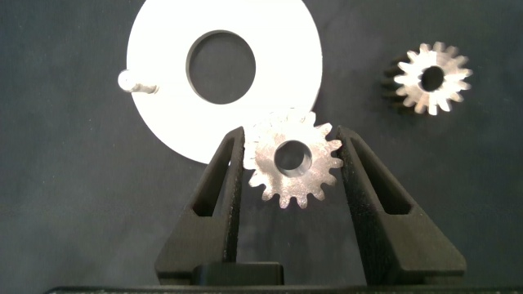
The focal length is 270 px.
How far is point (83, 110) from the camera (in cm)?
20.5
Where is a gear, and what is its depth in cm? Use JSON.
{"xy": [288, 131], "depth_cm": 10.8}
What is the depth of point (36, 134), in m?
0.213
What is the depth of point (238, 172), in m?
0.096
